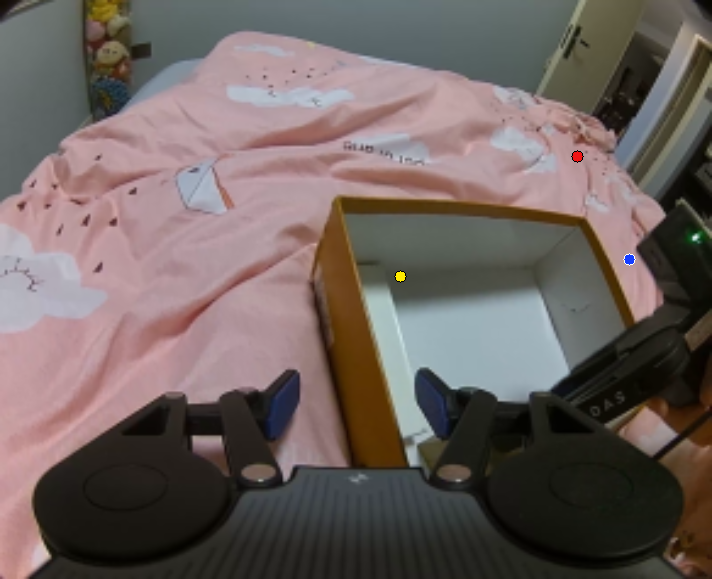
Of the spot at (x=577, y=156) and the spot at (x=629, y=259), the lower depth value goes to the spot at (x=629, y=259).
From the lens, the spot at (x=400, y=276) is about 334 mm away.
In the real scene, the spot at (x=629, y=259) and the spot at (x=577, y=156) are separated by 589 mm, point to point.
